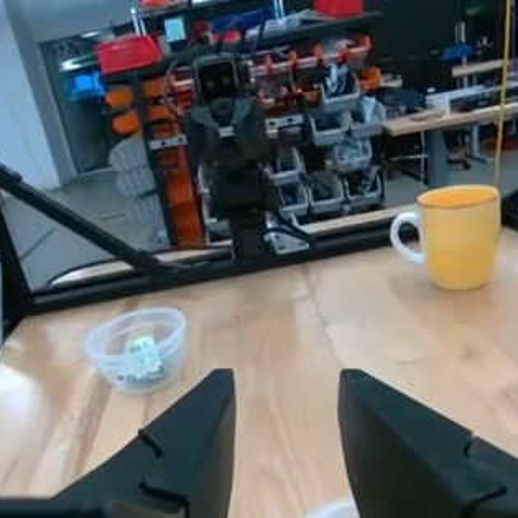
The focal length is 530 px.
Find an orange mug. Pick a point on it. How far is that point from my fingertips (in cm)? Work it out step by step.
Where the fingertips would meet: at (284, 389), depth: about 10.9 cm
Orange mug: at (454, 219), depth: about 54.8 cm
Ahead = object depth - fingertip depth = 54.8 - 10.9 = 43.9 cm
Right of the fingertips: about 21.9 cm
Down from the fingertips: about -10.1 cm
Straight-line distance = sqrt(ahead^2 + right^2 + down^2) = sqrt(43.9^2 + 21.9^2 + (-10.1)^2) = 50.1 cm
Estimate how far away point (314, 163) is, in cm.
223.3
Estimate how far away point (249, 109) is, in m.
0.56
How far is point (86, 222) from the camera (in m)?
0.74
